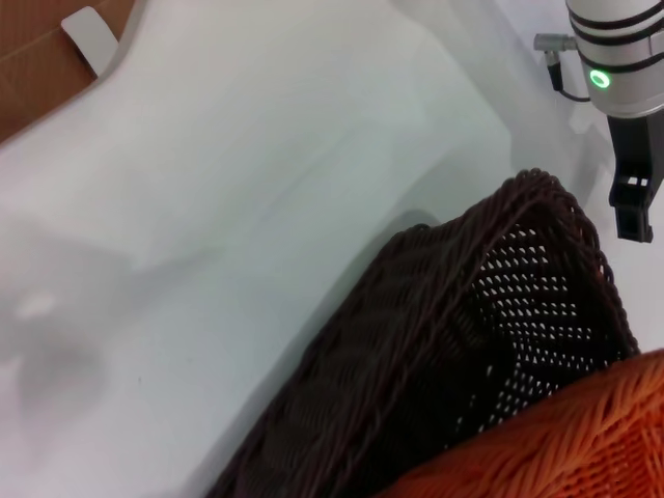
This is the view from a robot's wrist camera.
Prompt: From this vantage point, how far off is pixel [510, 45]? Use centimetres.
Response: 40.3 centimetres.

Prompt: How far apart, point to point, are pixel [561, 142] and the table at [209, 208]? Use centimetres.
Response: approx 27.9 centimetres

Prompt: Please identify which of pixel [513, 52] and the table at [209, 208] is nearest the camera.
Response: the table at [209, 208]

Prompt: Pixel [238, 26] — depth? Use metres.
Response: The depth is 0.283 metres.

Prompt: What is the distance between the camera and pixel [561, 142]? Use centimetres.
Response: The depth is 44.8 centimetres.

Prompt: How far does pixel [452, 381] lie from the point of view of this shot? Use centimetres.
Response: Close to 38.0 centimetres.

